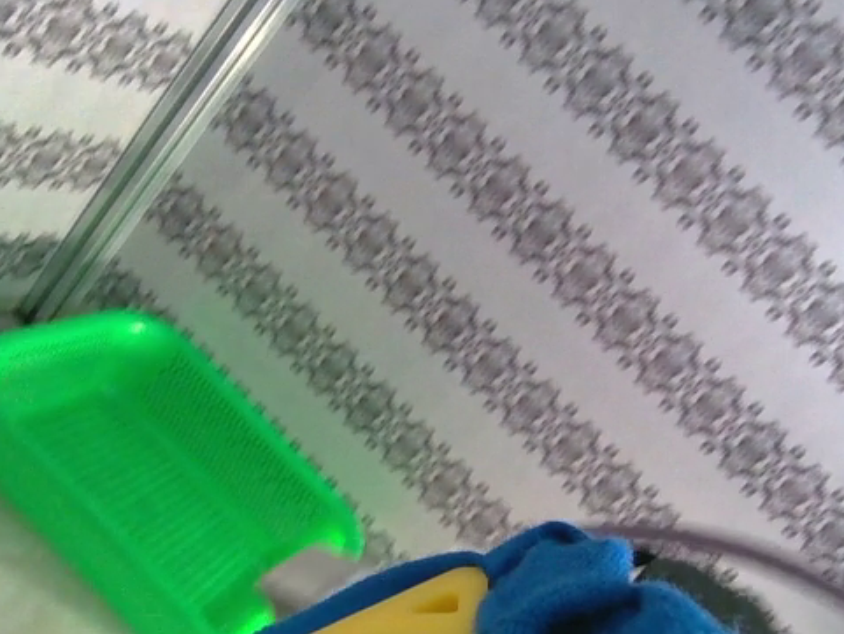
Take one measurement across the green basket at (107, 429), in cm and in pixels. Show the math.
Real size: about 24.5 cm
Edge pixels: (62, 554), (232, 386)
Apparent size = sqrt((232 - 62)^2 + (554 - 386)^2) = 239 px
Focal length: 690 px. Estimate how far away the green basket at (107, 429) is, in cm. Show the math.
Distance from the camera = focal length * real size / apparent size = 690 * 24.5 / 239 = 70.7 cm
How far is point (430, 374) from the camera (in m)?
0.736
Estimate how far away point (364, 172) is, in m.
0.704
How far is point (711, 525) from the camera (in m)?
0.702
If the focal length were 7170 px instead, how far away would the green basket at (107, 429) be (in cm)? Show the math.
Distance from the camera = focal length * real size / apparent size = 7170 * 24.5 / 239 = 735.0 cm
